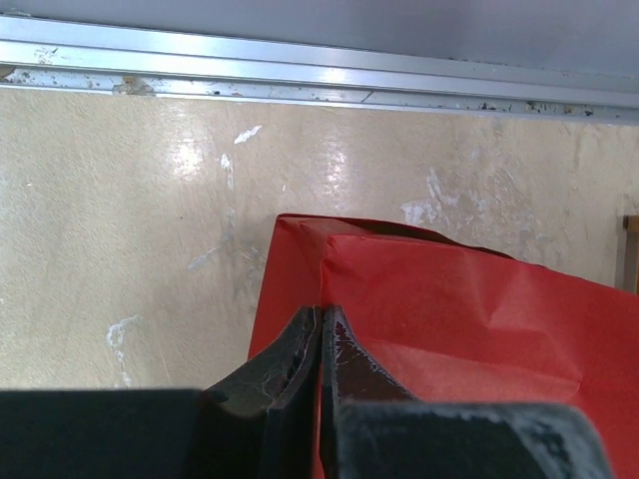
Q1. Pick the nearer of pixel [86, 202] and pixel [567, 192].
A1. pixel [86, 202]

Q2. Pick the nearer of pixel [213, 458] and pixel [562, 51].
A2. pixel [213, 458]

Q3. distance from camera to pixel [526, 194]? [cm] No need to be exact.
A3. 26

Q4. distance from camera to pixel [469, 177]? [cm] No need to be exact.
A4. 25

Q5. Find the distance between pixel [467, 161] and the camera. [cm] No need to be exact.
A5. 25

